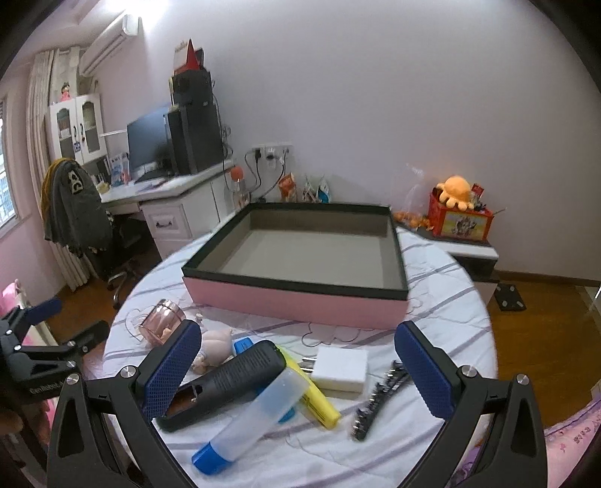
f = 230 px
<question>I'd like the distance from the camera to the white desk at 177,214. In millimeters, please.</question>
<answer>951</answer>
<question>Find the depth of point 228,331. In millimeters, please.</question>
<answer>237</answer>
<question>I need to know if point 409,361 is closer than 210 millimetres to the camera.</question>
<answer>Yep</answer>
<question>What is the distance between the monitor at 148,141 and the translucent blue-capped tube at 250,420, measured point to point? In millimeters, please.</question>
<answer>1685</answer>
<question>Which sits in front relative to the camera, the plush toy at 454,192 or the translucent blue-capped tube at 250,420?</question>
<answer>translucent blue-capped tube</answer>
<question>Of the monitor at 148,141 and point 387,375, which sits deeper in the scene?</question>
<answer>monitor at 148,141</answer>
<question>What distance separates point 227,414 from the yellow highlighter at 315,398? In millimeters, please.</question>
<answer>85</answer>
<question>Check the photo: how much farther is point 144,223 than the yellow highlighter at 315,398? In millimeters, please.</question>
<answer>1176</answer>
